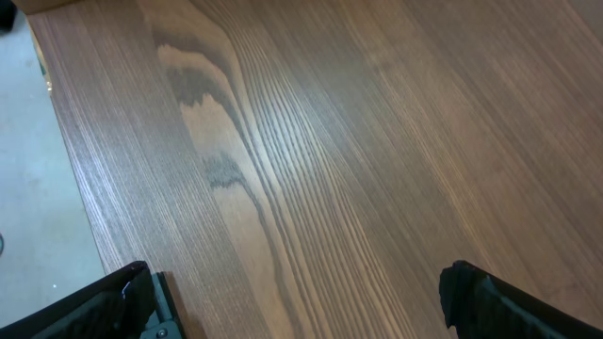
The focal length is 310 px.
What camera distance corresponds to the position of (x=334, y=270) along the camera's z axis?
367 millimetres

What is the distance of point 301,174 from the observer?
39.6cm

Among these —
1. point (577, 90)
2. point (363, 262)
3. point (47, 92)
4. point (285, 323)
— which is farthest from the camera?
point (577, 90)

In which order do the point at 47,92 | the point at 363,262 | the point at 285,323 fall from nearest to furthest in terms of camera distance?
1. the point at 285,323
2. the point at 363,262
3. the point at 47,92

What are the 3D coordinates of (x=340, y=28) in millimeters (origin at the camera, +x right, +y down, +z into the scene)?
(57, -216, 465)

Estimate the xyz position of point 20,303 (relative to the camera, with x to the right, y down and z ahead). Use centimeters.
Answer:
(-30.9, 14.6, 33.1)

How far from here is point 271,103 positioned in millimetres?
421

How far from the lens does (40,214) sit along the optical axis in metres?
0.358

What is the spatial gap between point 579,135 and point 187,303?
1.930 feet

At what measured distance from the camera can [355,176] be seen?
0.402 m

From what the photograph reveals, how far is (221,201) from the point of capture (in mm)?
379

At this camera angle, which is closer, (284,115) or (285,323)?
(285,323)

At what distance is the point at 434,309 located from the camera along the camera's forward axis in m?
0.364

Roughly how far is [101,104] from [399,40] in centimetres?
43.5

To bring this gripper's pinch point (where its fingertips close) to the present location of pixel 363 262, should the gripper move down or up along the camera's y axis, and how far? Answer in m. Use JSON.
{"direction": "down", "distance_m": 0.078}

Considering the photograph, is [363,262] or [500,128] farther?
[500,128]

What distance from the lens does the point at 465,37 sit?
1.579ft

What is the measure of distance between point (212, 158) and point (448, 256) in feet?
1.060

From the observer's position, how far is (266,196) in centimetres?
38.5

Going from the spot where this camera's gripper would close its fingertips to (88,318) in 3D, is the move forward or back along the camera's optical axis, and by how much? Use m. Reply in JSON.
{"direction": "back", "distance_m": 0.027}

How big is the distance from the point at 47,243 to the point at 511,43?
2.315 feet

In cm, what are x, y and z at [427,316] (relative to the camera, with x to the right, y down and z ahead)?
(14.8, 17.4, 36.1)

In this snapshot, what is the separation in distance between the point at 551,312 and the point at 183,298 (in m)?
0.359

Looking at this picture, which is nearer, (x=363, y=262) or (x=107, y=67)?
(x=363, y=262)

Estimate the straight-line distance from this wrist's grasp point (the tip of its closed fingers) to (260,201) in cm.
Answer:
29.2

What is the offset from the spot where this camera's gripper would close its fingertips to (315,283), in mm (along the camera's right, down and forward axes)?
(15, 101, 266)

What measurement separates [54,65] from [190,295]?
0.360 m
